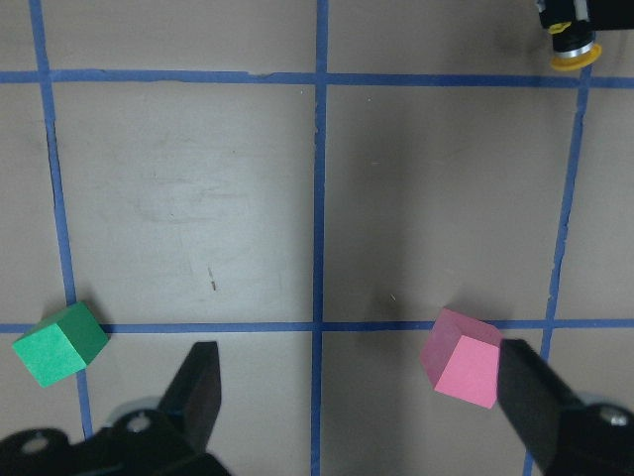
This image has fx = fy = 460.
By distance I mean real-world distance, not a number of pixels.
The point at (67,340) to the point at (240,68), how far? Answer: 11.0in
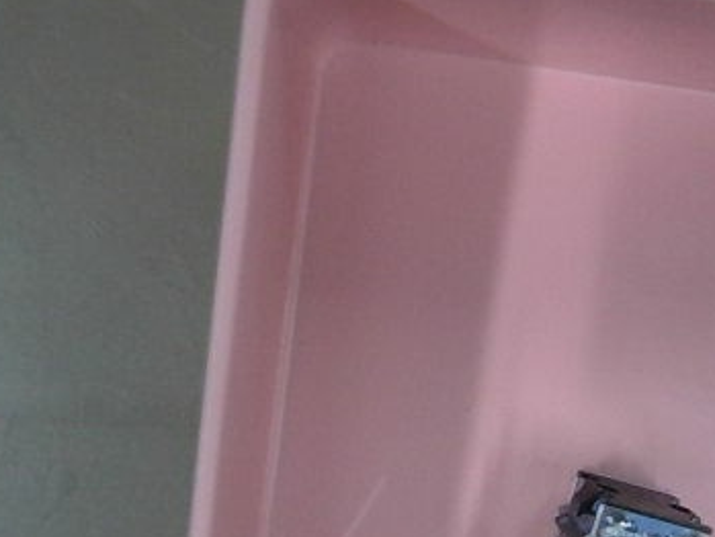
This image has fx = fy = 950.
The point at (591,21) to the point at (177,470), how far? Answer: 6.7in
